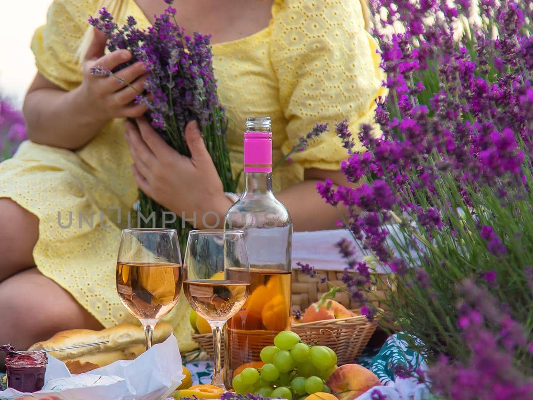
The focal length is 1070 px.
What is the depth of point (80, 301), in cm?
154.7
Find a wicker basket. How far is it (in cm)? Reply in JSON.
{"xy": [322, 329], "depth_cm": 136.8}
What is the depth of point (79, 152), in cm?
174.5
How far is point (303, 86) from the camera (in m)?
1.63
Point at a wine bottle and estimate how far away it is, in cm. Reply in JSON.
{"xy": [261, 254], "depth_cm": 129.6}
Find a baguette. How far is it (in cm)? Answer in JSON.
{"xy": [111, 335], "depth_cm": 144.6}
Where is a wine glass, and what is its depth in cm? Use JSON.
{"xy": [216, 281], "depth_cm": 119.1}
